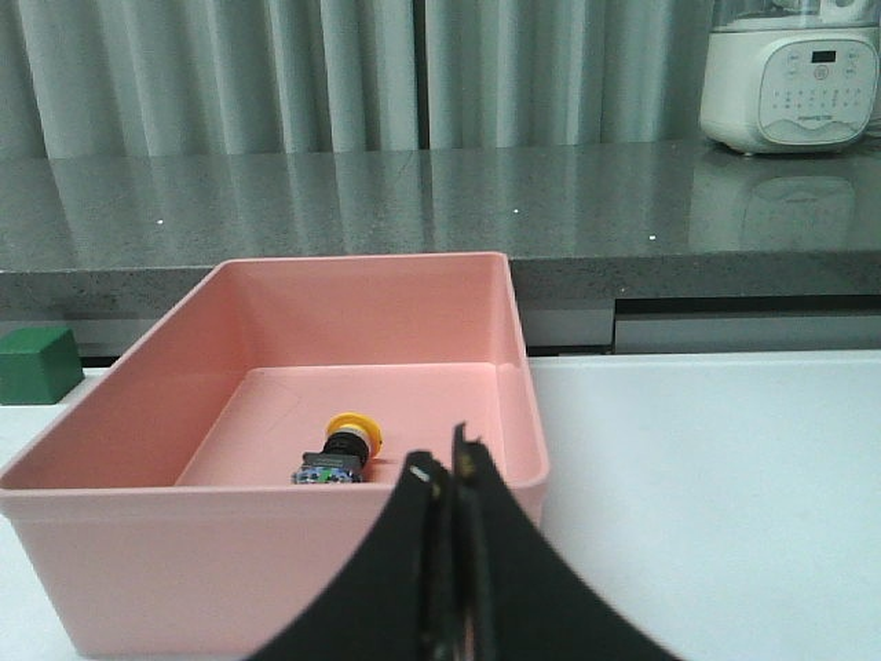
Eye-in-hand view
### In the left-right direction, how far is the salmon-pink rectangular plastic bin located at 274,529 from the fingers in inches?
left: 2.9

### In the direction the gripper is pointing, how far off is the salmon-pink rectangular plastic bin located at 274,529 in inches? Number only.
5.6

### Is the salmon-pink rectangular plastic bin located at 274,529 higher or lower than the gripper's aim point in the wrist camera, and by what distance in inches?
down: 4.6

